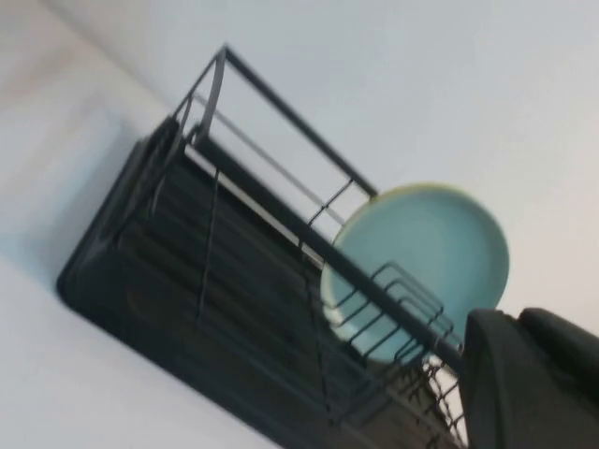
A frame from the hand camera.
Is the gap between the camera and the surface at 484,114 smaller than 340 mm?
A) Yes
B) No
B
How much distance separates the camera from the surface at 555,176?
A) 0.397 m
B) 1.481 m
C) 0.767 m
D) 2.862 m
C
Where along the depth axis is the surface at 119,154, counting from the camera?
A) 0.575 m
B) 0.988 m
A
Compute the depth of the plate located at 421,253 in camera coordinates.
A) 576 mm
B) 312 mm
A
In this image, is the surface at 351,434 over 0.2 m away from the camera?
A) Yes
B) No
A
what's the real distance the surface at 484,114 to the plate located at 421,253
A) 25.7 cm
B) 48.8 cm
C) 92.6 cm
A
